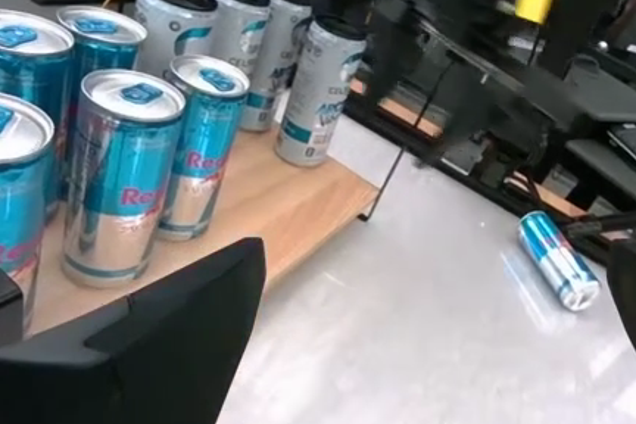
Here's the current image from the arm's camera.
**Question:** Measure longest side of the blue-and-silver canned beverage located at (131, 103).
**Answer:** 13.7 centimeters

